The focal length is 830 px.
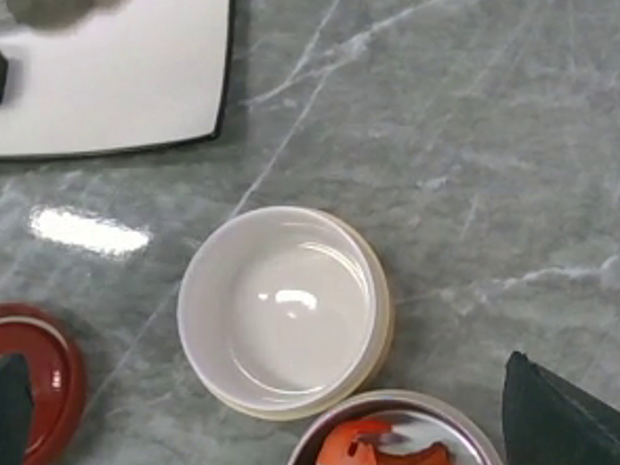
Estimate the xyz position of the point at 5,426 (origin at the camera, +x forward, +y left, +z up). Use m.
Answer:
(0.135, 0.051, -0.032)

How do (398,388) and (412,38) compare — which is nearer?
(398,388)

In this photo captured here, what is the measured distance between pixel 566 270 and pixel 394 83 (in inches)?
6.00

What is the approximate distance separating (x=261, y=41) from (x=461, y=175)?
0.519 feet

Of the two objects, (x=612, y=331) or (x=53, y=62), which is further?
(x=53, y=62)

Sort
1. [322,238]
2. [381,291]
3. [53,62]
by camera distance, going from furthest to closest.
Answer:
[53,62] → [322,238] → [381,291]

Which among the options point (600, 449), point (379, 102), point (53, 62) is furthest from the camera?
point (53, 62)

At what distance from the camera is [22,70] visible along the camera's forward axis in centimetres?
56.4

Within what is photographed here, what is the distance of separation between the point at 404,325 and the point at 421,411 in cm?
5.7

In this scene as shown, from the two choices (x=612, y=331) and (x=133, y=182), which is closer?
(x=612, y=331)

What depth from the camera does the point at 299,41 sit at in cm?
53.3

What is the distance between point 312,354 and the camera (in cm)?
46.7

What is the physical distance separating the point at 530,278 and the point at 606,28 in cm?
15.4

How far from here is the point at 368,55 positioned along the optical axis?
1.703 feet

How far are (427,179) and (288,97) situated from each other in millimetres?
104

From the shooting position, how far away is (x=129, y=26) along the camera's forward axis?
552 millimetres

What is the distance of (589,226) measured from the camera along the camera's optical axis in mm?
463

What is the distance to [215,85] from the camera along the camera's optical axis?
20.39 inches

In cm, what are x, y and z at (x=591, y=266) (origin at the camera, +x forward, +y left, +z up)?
(45.8, -15.5, -1.9)

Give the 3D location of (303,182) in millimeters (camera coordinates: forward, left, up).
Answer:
(509, 4, 31)

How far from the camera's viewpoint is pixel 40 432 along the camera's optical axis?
1.581 feet

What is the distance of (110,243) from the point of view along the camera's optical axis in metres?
0.53

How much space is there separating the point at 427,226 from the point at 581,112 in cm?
10.8
